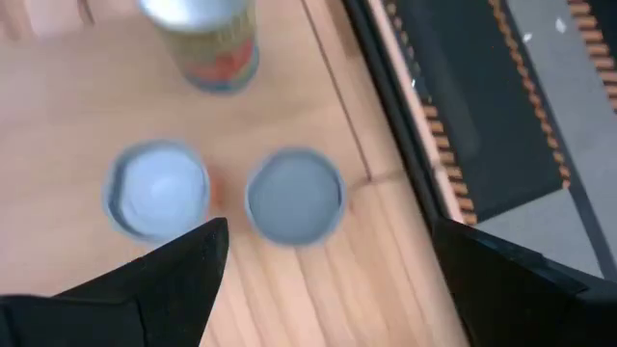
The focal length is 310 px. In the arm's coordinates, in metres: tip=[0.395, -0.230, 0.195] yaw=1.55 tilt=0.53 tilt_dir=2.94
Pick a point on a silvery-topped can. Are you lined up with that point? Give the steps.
Silvery-topped can: at (206, 27)
Spot straight below the gripper: (307, 227)
Error right in the picture ≈ -0.061 m
Error up in the picture ≈ 0.108 m
Picture right, in the arm's axes = (cos(yaw), sin(yaw)) = (cos(1.55), sin(1.55)) = (0.021, 1.000)
Picture up, in the arm's axes = (-sin(yaw), cos(yaw)) = (-1.000, 0.021)
Move = error right × picture right + error up × picture up = -0.061 × (0.021, 1.000) + 0.108 × (-1.000, 0.021) = (-0.109, -0.059) m
Goal = tip + move = (0.395, -0.230) + (-0.109, -0.059) = (0.286, -0.289) m
Distance to move = √((-0.109)² + (-0.059)²) = 0.124 m
Lined up (within 0.02 m)? 0.124 ≥ 0.02, so no
